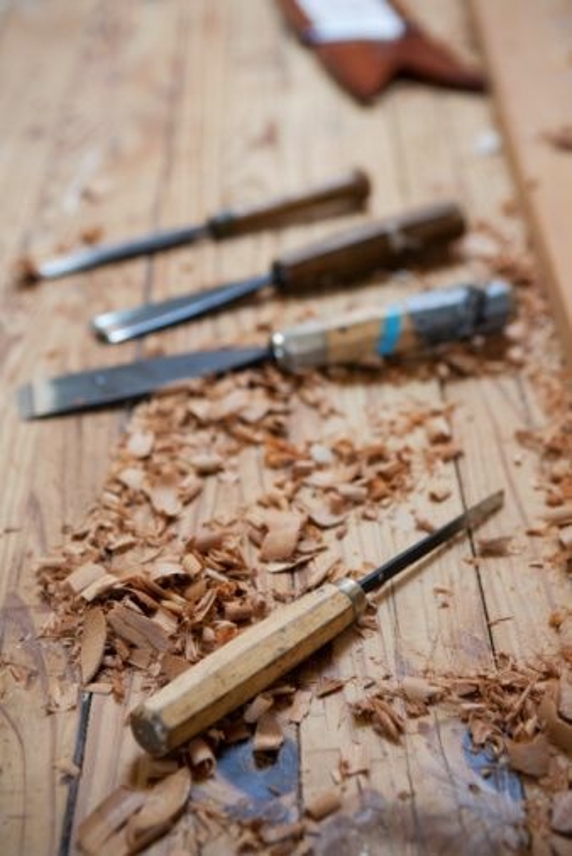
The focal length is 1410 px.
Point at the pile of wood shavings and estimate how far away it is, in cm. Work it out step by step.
Position in the image: (236, 552)
Endpoints: (46, 633), (439, 406)
Apparent size = √((439 − 46)² + (633 − 406)²) = 454 px
Physical size ≈ 21.8 cm
Depth = focal length × physical size ÷ apparent size = 1410 × 21.8 ÷ 454 = 67.7 cm
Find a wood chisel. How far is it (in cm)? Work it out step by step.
Position in the image: (290, 347)
Endpoints: (19, 405), (513, 303)
Apparent size = √((513 − 19)² + (405 − 303)²) = 504 px
Physical size ≈ 26.5 cm
Depth = focal length × physical size ÷ apparent size = 1410 × 26.5 ÷ 504 = 74.1 cm
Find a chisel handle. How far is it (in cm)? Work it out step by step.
Position in the image: (396, 327)
Endpoints: (273, 352), (513, 300)
Apparent size = √((513 − 273)² + (352 − 300)²) = 246 px
Physical size ≈ 13.0 cm
Depth = focal length × physical size ÷ apparent size = 1410 × 13.0 ÷ 246 = 74.5 cm
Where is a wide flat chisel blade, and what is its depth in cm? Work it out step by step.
Position in the image: (126, 381)
Endpoints: (21, 405), (268, 351)
Apparent size = √((268 − 21)² + (405 − 351)²) = 253 px
Physical size ≈ 13.2 cm
Depth = focal length × physical size ÷ apparent size = 1410 × 13.2 ÷ 253 = 73.6 cm
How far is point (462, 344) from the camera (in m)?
0.76
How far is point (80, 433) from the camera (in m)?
0.72
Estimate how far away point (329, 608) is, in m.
0.61
